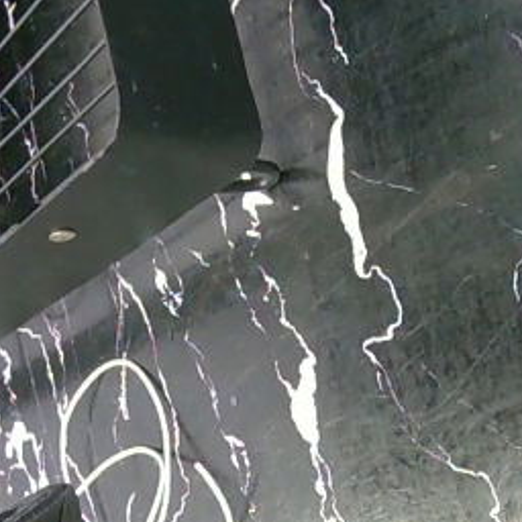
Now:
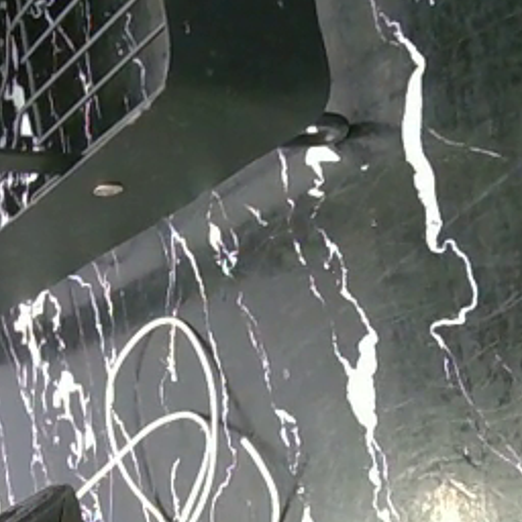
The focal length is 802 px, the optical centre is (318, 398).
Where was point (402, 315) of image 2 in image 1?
[337, 336]
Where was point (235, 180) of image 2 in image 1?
[177, 227]
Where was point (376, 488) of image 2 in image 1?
[322, 498]
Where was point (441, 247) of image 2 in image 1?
[367, 273]
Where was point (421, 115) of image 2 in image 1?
[343, 159]
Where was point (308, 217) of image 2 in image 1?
[247, 255]
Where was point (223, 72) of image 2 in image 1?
[167, 124]
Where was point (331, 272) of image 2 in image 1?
[270, 303]
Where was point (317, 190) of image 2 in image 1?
[253, 231]
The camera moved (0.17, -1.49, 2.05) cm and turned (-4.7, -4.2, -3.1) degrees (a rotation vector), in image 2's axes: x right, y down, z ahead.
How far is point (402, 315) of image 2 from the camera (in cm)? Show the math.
In image 1: (337, 336)
Lens distortion: small
Corrected for the turn = (337, 336) rotated by (4.7, 4.2, 3.1) degrees = (402, 272)
Disparity in y = 272 - 315 = -43 px
Pixels from centre = 272 - 398 = -126 px
Depth = (focal length * move down - pixels from centre * move ahead) / disparity = (802 * (-1.49) - (-126) * 2.05) / (-43) = (-1194.98 - (-258.3)) / (-43) = -936.68 / (-43) = 21.8 cm
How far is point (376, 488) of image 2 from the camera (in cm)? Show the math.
In image 1: (322, 498)
Lens distortion: small
Corrected for the turn = (322, 498) rotated by (4.7, 4.2, 3.1) degrees = (377, 434)
Disparity in y = 434 - 488 = -54 px
Pixels from centre = 434 - 398 = 36 px
Depth = (focal length * move down - pixels from centre * move ahead) / disparity = (802 * (-1.49) - 36 * 2.05) / (-54) = (-1194.98 - 73.8) / (-54) = -1268.78 / (-54) = 23.5 cm
